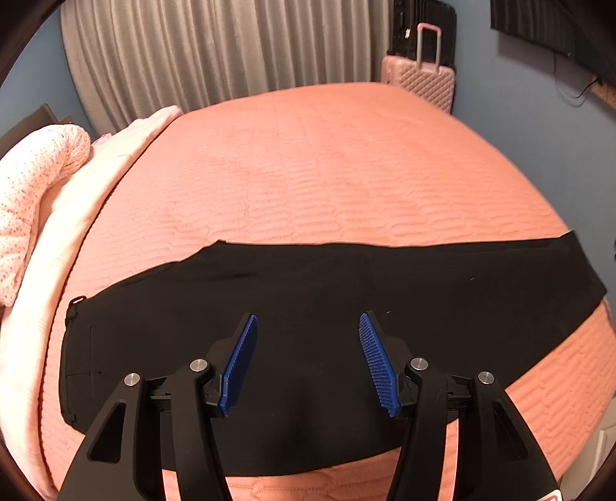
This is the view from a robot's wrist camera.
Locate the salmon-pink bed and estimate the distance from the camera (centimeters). column 308, row 165, 38.6 centimetres
